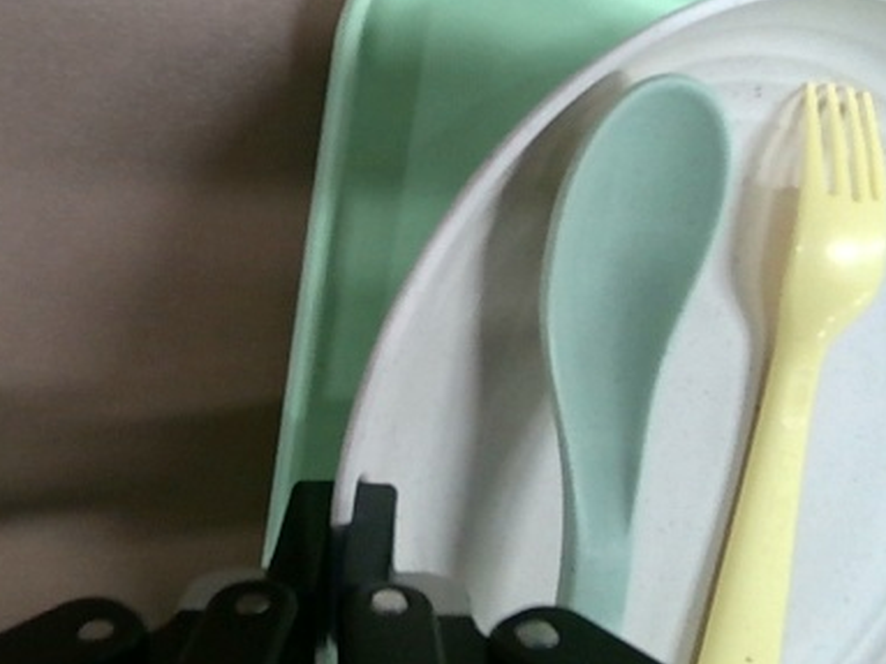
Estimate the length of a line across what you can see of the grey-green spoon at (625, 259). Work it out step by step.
Physical size: about 7.8 cm
Opposite edges: (564, 511), (670, 77)
Size in pixels = sqrt((670 - 564)^2 + (511 - 77)^2) = 447 px
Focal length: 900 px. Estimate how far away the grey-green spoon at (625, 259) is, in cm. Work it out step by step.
Depth = focal length * physical size / size in pixels = 900 * 7.8 / 447 = 15.7 cm
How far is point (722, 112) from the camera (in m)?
0.16
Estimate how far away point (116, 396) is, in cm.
18.4
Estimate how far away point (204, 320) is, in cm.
18.9
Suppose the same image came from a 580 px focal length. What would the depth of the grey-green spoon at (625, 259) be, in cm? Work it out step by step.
Depth = focal length * physical size / size in pixels = 580 * 7.8 / 447 = 10.1 cm
